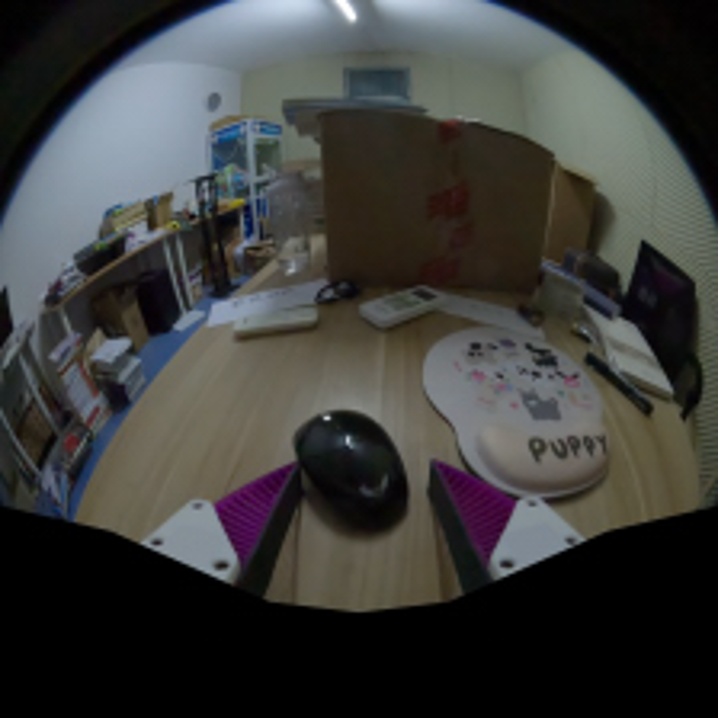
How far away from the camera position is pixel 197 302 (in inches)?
85.53

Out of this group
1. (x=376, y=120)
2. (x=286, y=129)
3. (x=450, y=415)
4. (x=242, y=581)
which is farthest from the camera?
(x=286, y=129)

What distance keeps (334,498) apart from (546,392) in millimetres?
251

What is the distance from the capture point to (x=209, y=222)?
2.07 m

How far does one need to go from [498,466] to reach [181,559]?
21.1cm

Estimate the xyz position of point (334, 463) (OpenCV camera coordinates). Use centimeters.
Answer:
(-1.5, 6.4, 16.4)

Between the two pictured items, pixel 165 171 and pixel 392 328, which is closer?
pixel 392 328

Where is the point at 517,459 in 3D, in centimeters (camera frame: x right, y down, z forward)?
(12.3, 7.9, 18.3)

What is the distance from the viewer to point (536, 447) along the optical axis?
18.8 cm

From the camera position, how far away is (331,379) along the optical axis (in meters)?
0.29

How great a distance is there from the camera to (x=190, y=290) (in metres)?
2.08

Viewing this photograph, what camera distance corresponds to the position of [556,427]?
8.33 inches

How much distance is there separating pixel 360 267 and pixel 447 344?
0.711ft

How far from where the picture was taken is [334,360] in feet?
1.04

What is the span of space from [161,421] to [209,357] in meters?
0.11

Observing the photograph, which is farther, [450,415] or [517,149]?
[517,149]

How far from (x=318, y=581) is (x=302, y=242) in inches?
22.37

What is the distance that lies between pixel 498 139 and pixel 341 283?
0.38 m

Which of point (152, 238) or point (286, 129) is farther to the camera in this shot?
point (286, 129)

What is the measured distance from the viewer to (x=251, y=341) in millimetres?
353

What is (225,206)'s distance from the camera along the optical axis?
2254 millimetres

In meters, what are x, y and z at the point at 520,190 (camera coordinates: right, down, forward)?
(0.283, -0.294, 0.363)

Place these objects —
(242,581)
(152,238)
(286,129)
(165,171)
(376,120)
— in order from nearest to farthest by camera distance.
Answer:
(242,581) → (376,120) → (152,238) → (165,171) → (286,129)
